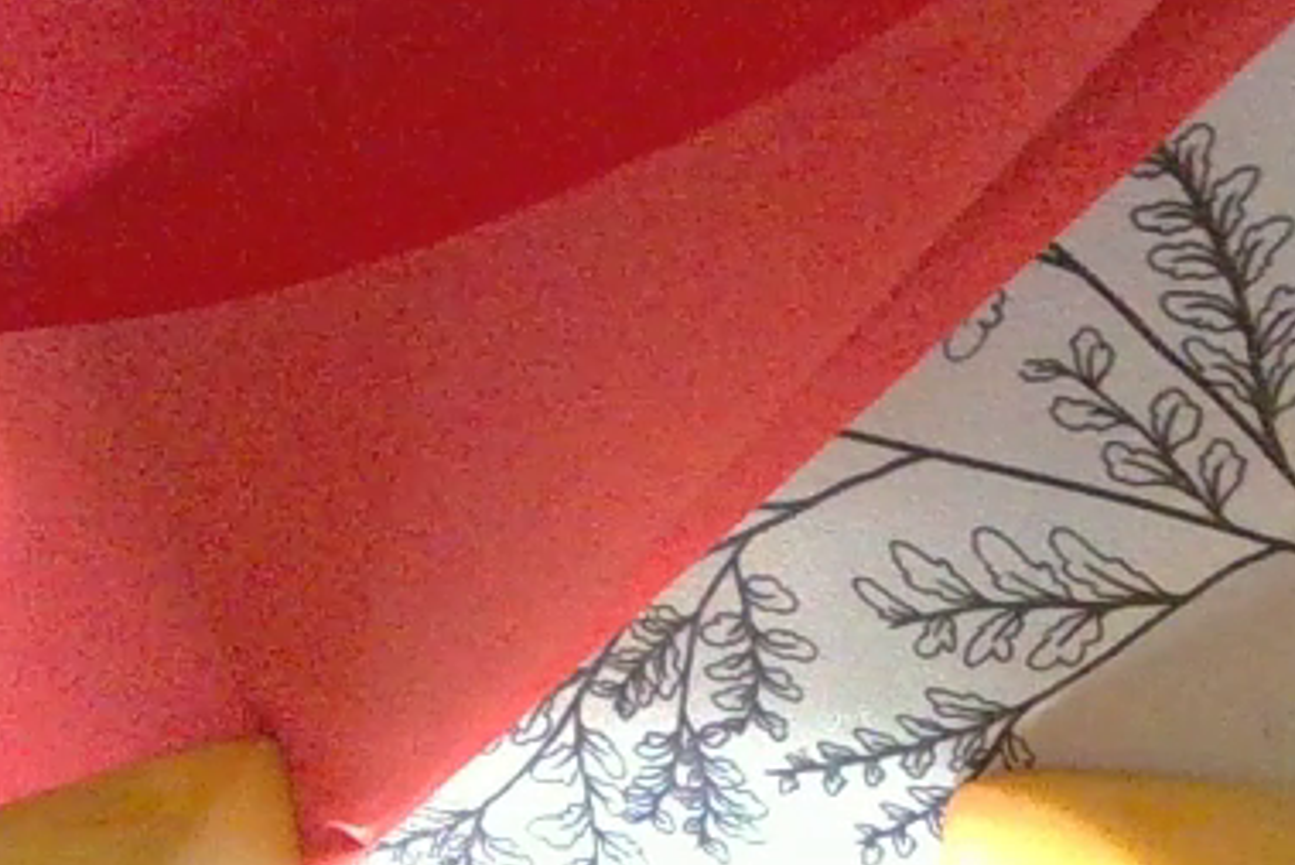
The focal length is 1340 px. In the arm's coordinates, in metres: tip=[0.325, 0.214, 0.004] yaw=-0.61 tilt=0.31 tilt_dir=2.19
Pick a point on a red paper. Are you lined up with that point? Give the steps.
Red paper: at (469, 52)
Going straight down, the gripper lands at: (663, 788)
Error right in the image ≈ -0.009 m
Error up in the image ≈ 0.052 m
Image right, in the arm's axes = (cos(yaw), sin(yaw)) = (cos(-0.61), sin(-0.61)) = (0.820, -0.573)
Image up, in the arm's axes = (-sin(yaw), cos(yaw)) = (0.573, 0.820)
Move = error right × image right + error up × image up = -0.009 × (0.820, -0.573) + 0.052 × (0.573, 0.820) = (0.022, 0.048) m
Goal = tip + move = (0.325, 0.214) + (0.022, 0.048) = (0.347, 0.262) m
Distance to move = √(0.022² + 0.048²) = 0.053 m
Lined up (within 0.02 m)? 0.053 ≥ 0.02, so no
